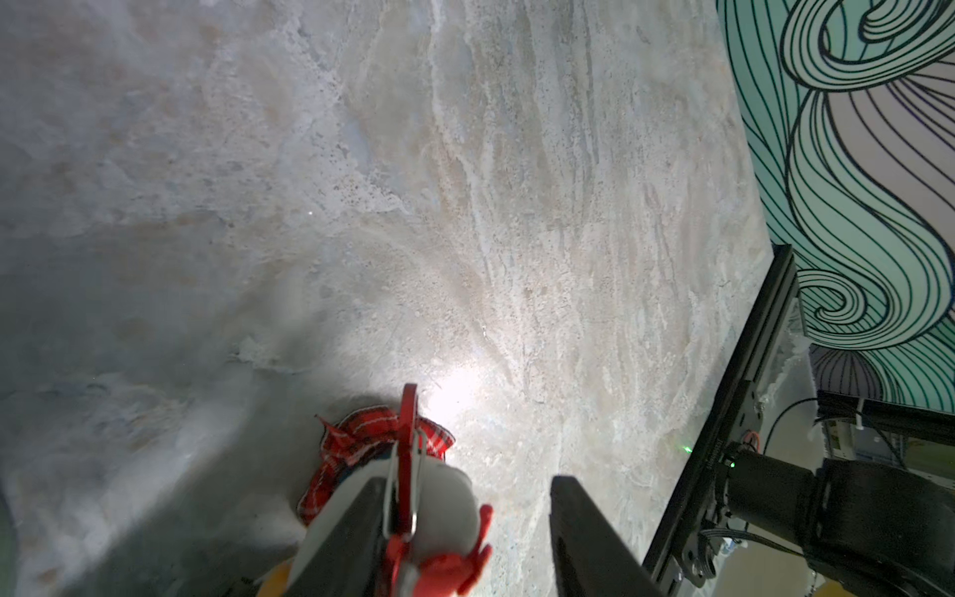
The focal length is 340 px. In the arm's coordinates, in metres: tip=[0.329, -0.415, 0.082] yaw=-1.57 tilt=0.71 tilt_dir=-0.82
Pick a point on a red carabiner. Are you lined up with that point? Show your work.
Red carabiner: pixel (407, 440)
Going straight down, the gripper lands at: (397, 427)
Offset right in the image ≈ -0.016 m (as if seen from straight overhead; perspective puts the point's pixel right of the landing spot)
Offset up in the image ≈ 0.015 m (as if seen from straight overhead; perspective puts the point's pixel below the landing spot)
Image right, in the arm's axes = (cos(yaw), sin(yaw)) = (cos(-1.57), sin(-1.57)) = (0.001, -1.000)
Image up, in the arm's axes = (-sin(yaw), cos(yaw)) = (1.000, 0.001)
Move = offset right × image right + offset up × image up = -0.016 × (0.001, -1.000) + 0.015 × (1.000, 0.001) = (0.015, 0.016) m
New position = tip + move = (0.329, -0.415) + (0.015, 0.016) = (0.344, -0.399) m
Length of the move = √(0.015² + 0.016²) = 0.022 m
Lined up (within 0.02 m)? 0.022 ≥ 0.02, so no
